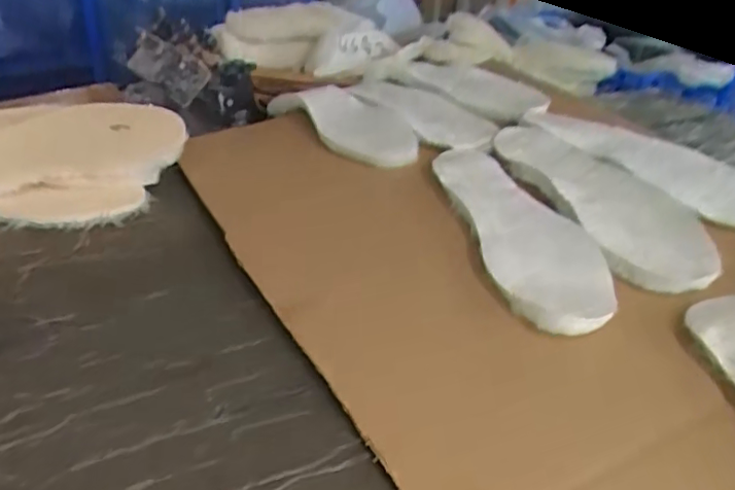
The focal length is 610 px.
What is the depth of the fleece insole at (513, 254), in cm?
56.9
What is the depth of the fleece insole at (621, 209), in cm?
60.3
